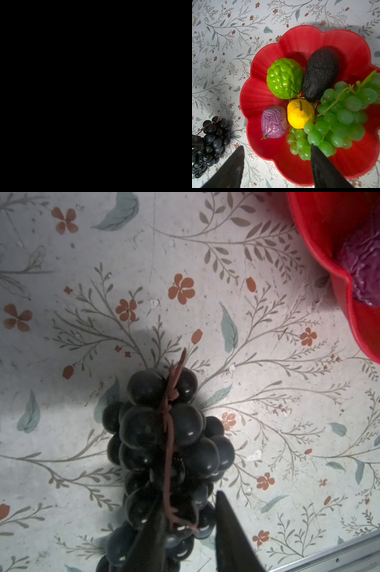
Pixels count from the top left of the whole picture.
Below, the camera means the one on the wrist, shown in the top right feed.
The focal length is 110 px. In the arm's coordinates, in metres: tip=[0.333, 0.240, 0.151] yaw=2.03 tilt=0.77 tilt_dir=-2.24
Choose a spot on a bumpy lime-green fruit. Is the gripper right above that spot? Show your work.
Bumpy lime-green fruit: pixel (284, 77)
Going straight down, the gripper lands at: (299, 134)
Error right in the image ~ -0.013 m
Error up in the image ~ 0.089 m
Image right, in the arm's axes = (cos(yaw), sin(yaw)) = (cos(2.03), sin(2.03)) = (-0.443, 0.896)
Image up, in the arm's axes = (-sin(yaw), cos(yaw)) = (-0.896, -0.443)
Move = error right * image right + error up * image up = -0.013 * (-0.443, 0.896) + 0.089 * (-0.896, -0.443) = (-0.074, -0.051) m
Goal = tip + move = (0.333, 0.240) + (-0.074, -0.051) = (0.259, 0.189) m
Length of the move = sqrt((-0.074)**2 + (-0.051)**2) = 0.090 m
Lined up (within 0.02 m)? 0.090 >= 0.02, so no
